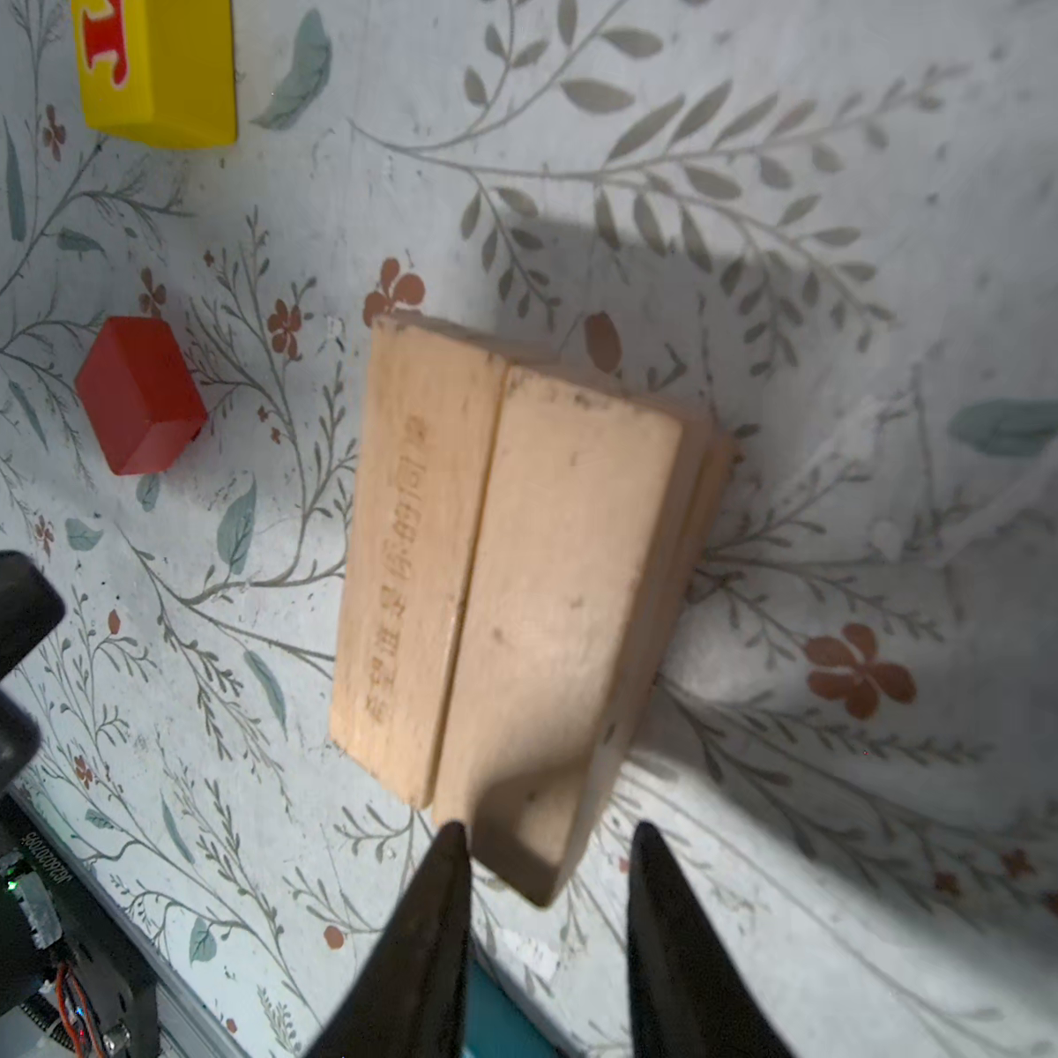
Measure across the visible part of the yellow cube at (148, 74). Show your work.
Actual size ≈ 3.3 cm
Opposite edges: (78, 74), (233, 74)
Size in pixels = 233 - 78 = 155 px
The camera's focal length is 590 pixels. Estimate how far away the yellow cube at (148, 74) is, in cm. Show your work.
Depth = focal length · actual size / size in pixels = 590 · 3.3 / 155 = 12.6 cm
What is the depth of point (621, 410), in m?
0.070
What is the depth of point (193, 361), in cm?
16.2
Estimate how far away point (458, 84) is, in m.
0.105
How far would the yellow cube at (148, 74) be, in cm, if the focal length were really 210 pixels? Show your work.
Depth = focal length · actual size / size in pixels = 210 · 3.3 / 155 = 4.5 cm
